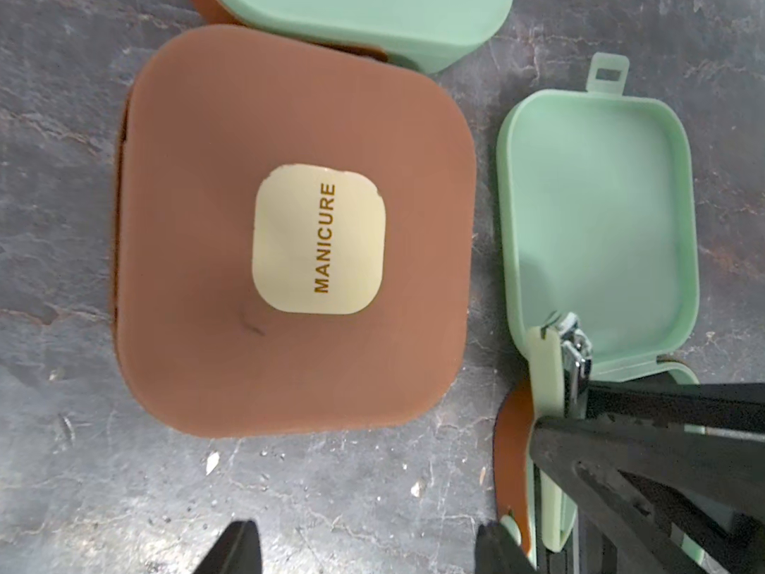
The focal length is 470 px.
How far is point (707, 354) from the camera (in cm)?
25.2
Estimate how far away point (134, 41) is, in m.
0.142
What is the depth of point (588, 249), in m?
0.216
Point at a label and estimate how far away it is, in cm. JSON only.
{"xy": [316, 209], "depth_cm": 13.7}
